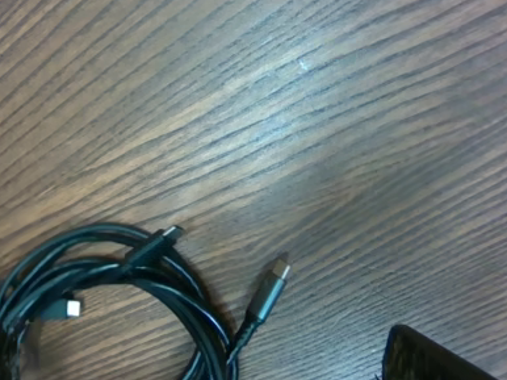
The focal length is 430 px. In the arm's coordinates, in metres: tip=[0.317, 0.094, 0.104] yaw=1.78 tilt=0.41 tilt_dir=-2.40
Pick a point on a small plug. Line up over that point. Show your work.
Small plug: at (271, 287)
Going straight down, the gripper lands at: (256, 243)
Error right in the picture ≈ 0.008 m
Error up in the picture ≈ -0.021 m
Picture right, in the arm's axes = (cos(yaw), sin(yaw)) = (cos(1.78), sin(1.78)) = (-0.208, 0.978)
Picture up, in the arm's axes = (-sin(yaw), cos(yaw)) = (-0.978, -0.208)
Move = error right · picture right + error up · picture up = 0.008 · (-0.208, 0.978) + (-0.021) · (-0.978, -0.208) = (0.019, 0.012) m
Goal = tip + move = (0.317, 0.094) + (0.019, 0.012) = (0.336, 0.106) m
Length of the move = √(0.019² + 0.012²) = 0.022 m
Lined up already (within 0.02 m)? 0.022 ≥ 0.02, so no
